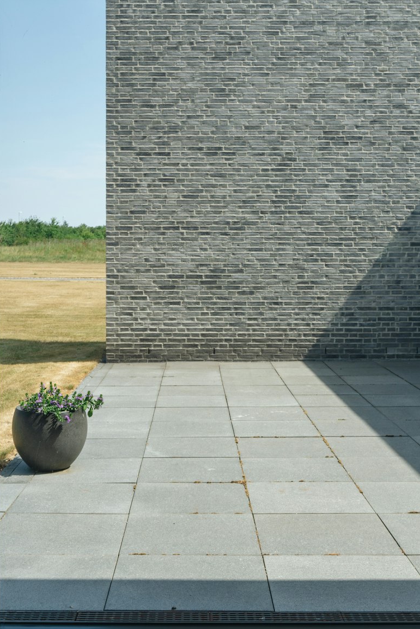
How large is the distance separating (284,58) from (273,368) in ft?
13.6

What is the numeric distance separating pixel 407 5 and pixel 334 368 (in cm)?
496

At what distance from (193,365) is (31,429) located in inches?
198

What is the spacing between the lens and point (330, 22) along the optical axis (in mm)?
10412

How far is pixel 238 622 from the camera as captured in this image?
3076 millimetres

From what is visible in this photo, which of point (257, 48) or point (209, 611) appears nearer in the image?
point (209, 611)

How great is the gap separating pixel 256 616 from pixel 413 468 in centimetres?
268

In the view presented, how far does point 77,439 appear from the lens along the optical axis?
5.40m

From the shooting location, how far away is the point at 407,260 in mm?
10704

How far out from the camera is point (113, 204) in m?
10.3

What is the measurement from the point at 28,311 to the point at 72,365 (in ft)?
25.4

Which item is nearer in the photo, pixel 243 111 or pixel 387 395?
pixel 387 395

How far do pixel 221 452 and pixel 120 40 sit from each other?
6.44 meters

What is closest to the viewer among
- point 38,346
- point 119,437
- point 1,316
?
point 119,437

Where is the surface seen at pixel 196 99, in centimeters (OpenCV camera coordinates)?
(-18, -287, 1032)

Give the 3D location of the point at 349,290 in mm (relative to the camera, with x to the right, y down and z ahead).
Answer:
(1907, -331, 10656)

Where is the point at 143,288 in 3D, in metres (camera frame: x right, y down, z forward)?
(-0.90, -0.36, 10.43)

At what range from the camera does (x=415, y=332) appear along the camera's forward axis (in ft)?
35.2

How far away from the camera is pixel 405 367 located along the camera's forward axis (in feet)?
33.1

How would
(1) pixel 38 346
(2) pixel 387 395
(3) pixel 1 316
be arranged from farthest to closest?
(3) pixel 1 316, (1) pixel 38 346, (2) pixel 387 395

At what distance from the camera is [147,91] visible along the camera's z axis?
1024 cm

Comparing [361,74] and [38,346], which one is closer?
[361,74]

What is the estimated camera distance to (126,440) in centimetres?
628
